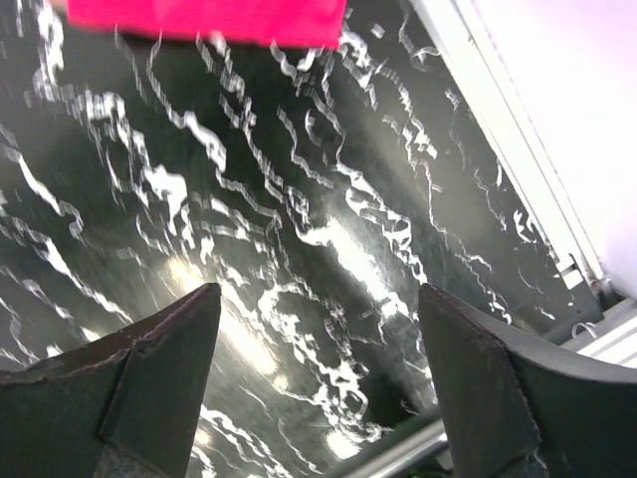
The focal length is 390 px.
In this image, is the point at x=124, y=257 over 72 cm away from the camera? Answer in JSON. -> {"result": false}
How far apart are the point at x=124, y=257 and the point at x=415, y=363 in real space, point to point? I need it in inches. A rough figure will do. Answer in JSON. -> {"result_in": 12}
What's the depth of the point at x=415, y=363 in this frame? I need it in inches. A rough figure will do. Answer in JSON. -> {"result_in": 16}
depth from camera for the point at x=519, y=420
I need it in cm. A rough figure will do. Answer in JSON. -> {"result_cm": 8}
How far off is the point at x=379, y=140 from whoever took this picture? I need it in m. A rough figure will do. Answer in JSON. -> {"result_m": 0.35}
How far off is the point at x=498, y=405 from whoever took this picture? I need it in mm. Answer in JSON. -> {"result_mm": 85}
